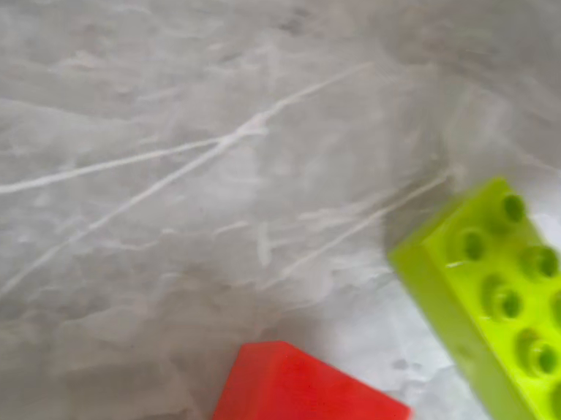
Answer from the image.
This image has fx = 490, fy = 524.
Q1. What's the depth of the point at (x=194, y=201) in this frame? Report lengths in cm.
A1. Around 12.7 centimeters

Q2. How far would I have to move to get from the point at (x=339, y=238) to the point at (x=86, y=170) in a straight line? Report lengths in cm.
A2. Around 6.8 centimeters

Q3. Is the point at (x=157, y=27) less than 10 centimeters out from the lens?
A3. No

